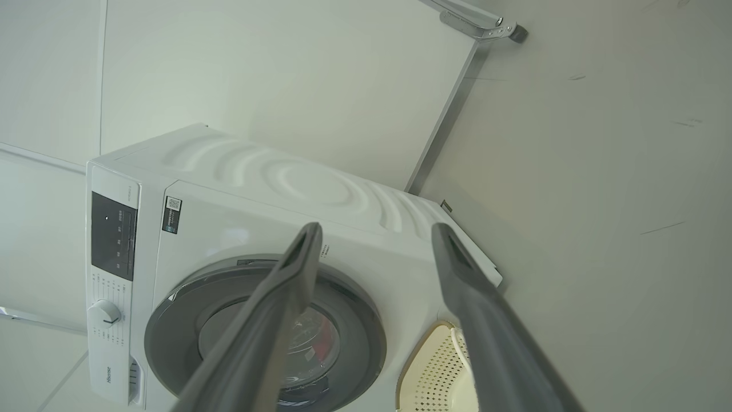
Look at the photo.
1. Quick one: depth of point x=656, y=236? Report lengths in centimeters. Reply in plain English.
In this image, the depth of point x=656, y=236 is roughly 41.5 cm.
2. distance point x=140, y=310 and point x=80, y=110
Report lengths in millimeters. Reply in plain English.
Going straight from point x=140, y=310 to point x=80, y=110 covers 941 mm.
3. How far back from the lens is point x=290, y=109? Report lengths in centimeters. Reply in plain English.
The camera sees point x=290, y=109 at a depth of 97.0 cm.
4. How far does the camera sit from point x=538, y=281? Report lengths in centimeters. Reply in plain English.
The camera is separated from point x=538, y=281 by 58.2 cm.
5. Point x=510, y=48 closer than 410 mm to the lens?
no
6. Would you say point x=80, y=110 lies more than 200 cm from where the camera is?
no
